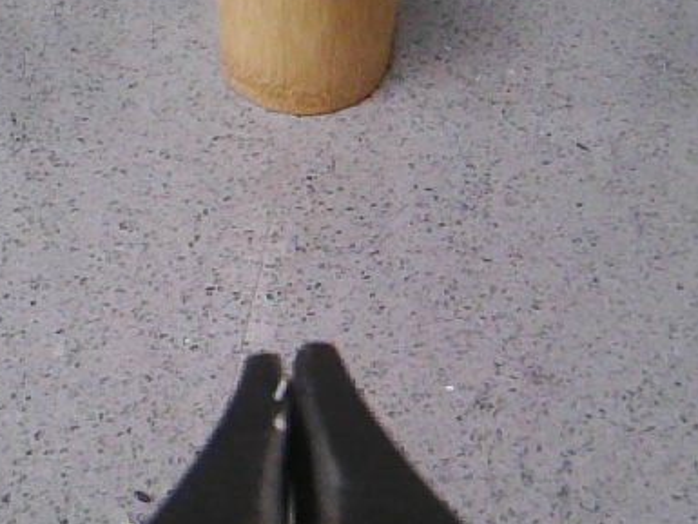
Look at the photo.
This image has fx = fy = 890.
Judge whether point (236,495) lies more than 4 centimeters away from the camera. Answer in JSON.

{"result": true}

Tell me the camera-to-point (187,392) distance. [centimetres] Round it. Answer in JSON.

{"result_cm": 30}

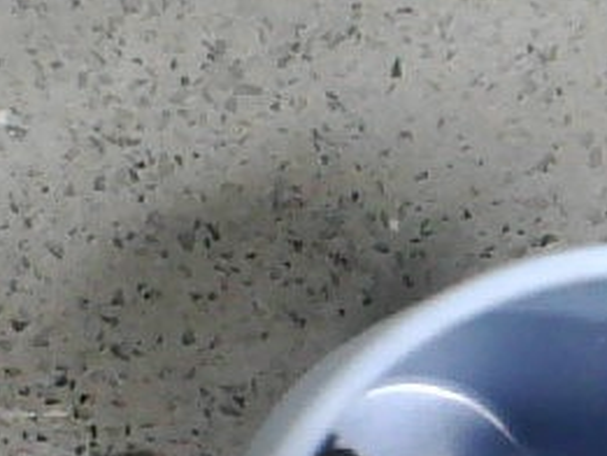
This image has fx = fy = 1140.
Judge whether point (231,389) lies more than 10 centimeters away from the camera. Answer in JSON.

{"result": true}

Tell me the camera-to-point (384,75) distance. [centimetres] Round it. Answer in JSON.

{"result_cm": 21}

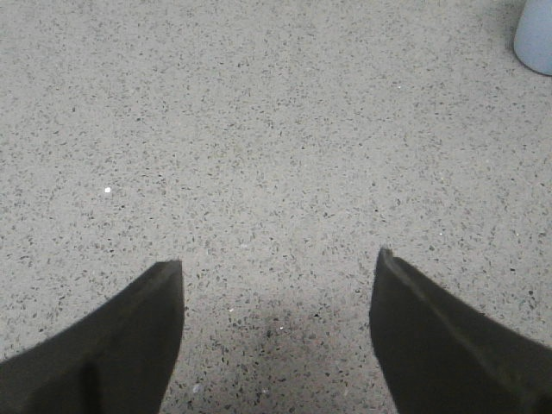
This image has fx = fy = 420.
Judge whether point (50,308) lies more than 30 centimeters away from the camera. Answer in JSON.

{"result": false}

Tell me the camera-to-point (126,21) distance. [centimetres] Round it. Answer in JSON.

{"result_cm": 36}

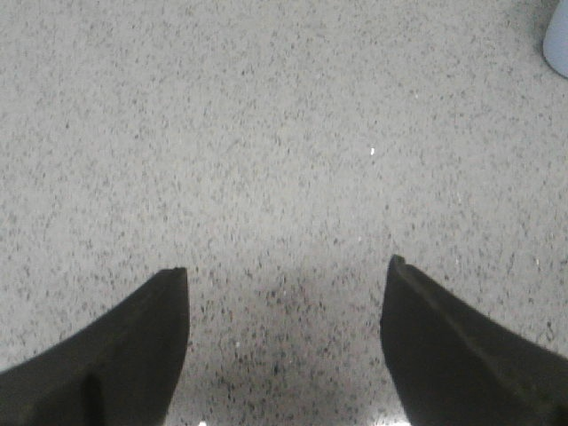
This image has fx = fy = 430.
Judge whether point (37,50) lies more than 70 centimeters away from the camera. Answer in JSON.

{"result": false}

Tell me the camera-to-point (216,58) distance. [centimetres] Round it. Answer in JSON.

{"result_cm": 32}

